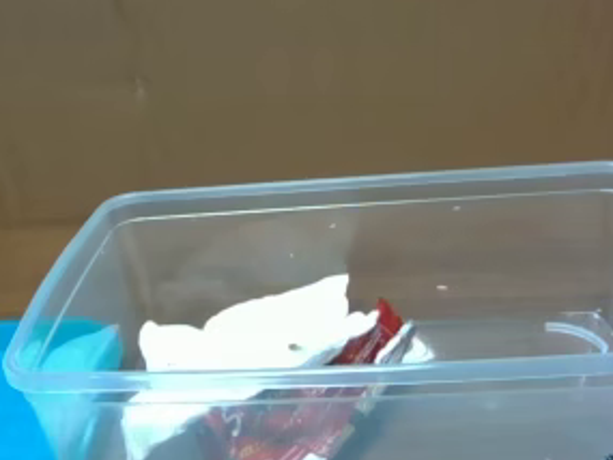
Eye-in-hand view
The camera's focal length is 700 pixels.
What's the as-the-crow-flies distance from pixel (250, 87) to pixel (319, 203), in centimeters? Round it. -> 20 cm.
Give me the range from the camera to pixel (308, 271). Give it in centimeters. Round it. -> 45 cm.
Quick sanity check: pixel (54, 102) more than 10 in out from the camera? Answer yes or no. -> Yes.
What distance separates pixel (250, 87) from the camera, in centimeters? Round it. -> 59 cm.
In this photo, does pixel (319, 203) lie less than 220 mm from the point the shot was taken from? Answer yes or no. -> No.
